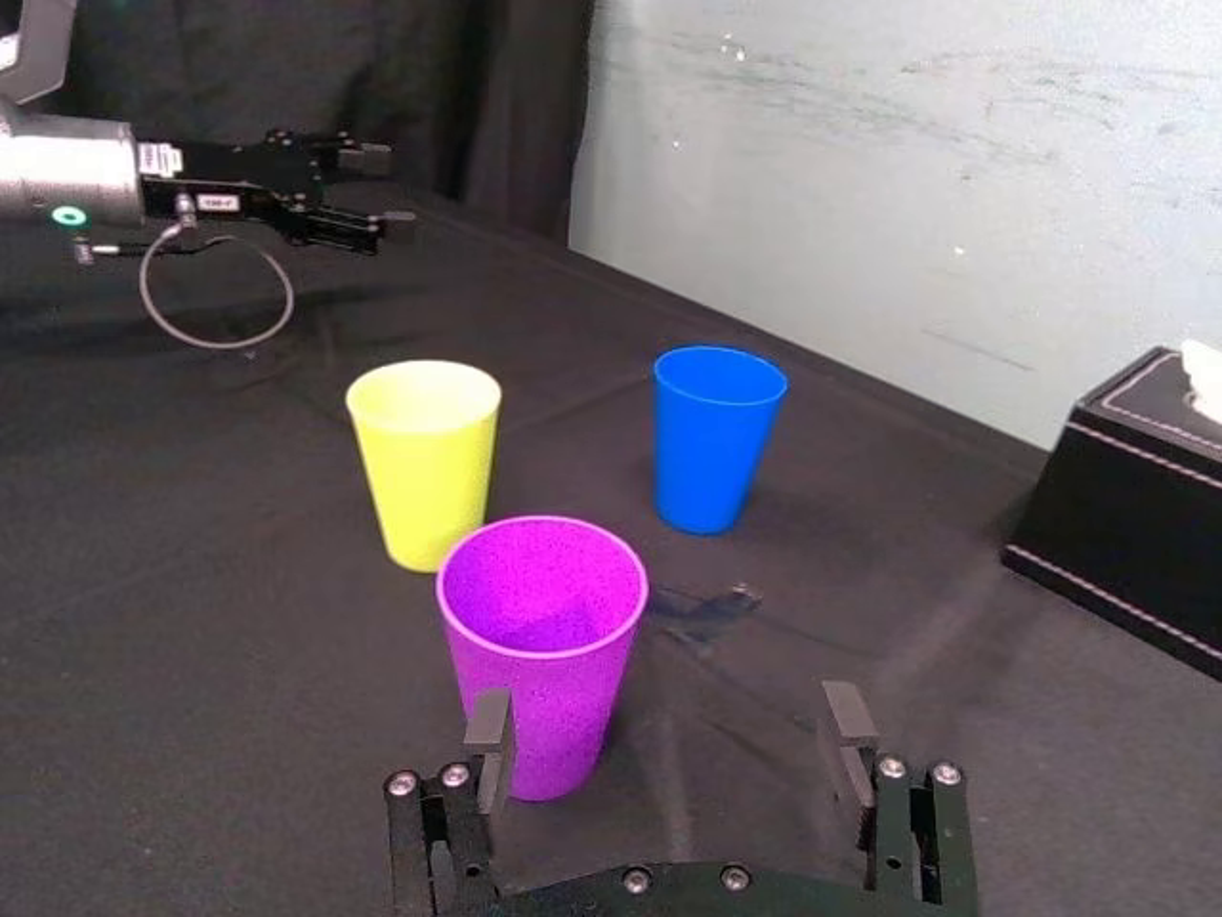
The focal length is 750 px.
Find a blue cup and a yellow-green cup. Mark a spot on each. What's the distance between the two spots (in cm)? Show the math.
Blue cup: at (716, 438), depth ≈ 34.9 cm
Yellow-green cup: at (426, 467), depth ≈ 30.5 cm
Difference across the image ≈ 12.4 cm
Depth difference = 34.9 - 30.5 = 4.4 cm
Total distance = √(difference across the image² + depth difference²) = √(12.4² + 4.4²) = 13.2 cm
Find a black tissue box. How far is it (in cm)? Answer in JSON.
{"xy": [1137, 505], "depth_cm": 33.3}
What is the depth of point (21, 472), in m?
0.384
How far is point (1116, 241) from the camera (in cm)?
64.3
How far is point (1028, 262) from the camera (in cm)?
69.9
